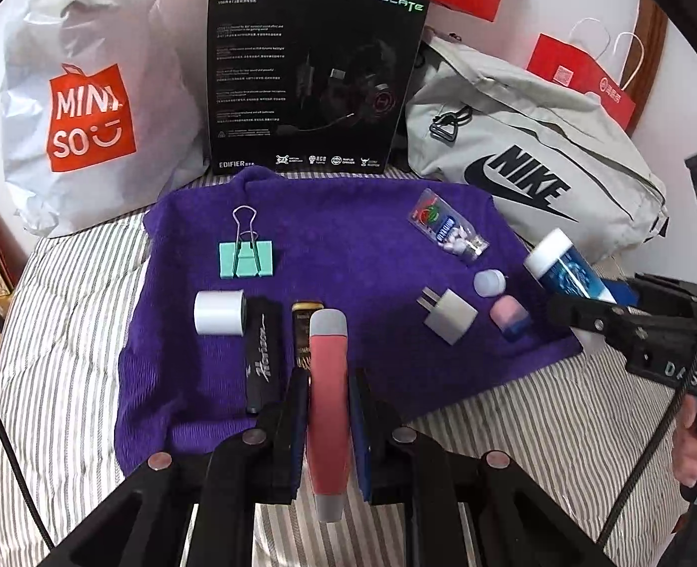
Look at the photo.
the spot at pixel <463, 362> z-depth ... 0.215 m
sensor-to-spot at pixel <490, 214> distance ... 0.304 m
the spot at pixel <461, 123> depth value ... 0.307 m
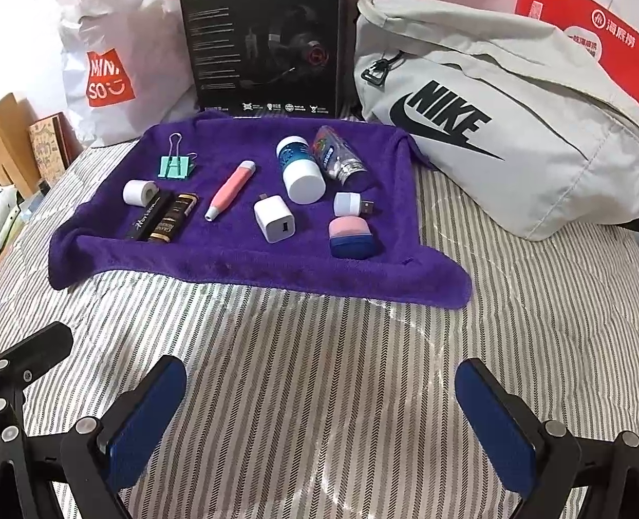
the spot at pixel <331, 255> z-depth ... 0.263 m
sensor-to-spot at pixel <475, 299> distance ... 0.240 m
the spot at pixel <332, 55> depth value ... 0.336 m
